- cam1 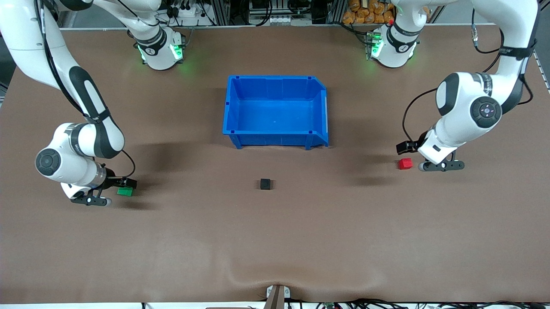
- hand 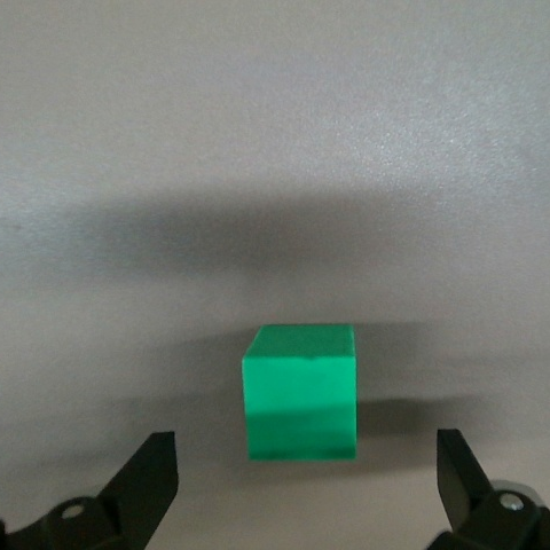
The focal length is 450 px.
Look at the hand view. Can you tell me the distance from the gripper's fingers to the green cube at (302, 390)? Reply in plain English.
About 35 mm straight-line.
